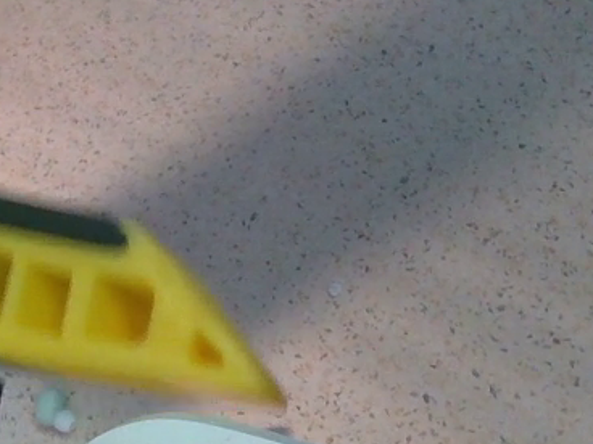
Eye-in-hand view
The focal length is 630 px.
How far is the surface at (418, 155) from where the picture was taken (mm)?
359 mm.
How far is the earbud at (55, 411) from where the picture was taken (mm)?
336 mm.
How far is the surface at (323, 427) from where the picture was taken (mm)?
311 mm.
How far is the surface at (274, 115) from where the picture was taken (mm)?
386 mm.
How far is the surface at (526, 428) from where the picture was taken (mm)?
296 mm.
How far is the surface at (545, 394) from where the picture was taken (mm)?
300 mm.
